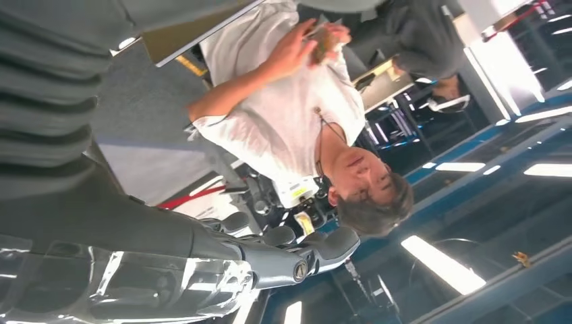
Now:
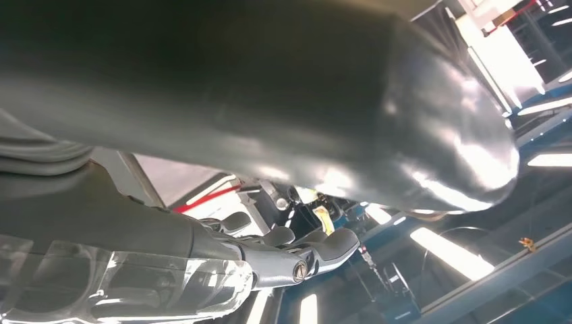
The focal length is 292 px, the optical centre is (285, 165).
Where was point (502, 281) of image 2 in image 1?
[494, 297]
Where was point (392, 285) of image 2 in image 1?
[376, 298]
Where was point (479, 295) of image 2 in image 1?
[470, 311]
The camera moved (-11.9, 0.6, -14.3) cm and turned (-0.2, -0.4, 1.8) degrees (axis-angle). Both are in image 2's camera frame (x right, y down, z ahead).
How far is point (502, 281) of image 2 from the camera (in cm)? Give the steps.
Match in image 1: (494, 297)
Lens distortion: small
Without the rotation = (494, 297) rotated by (0.2, 0.4, -1.8) degrees = (501, 290)
Disparity in y = 290 - 281 = 9 px, too small to triangulate
Depth by eye ≈ 208.1 cm
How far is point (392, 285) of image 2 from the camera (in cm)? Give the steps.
Match in image 1: (376, 298)
Lens distortion: small
Without the rotation = (376, 298) rotated by (0.2, 0.4, -1.8) degrees = (382, 294)
Disparity in x = 382 - 392 = -10 px
Pixels from centre = 382 - 285 = 97 px
Depth = (focal length × move right - pixels from centre × move ahead) / disparity = (292 × (-11.9) - 97 × (-14.3)) / (-10) = (-3474.8 - (-1387.1)) / (-10) = -2087.7 / (-10) = 208.8 cm
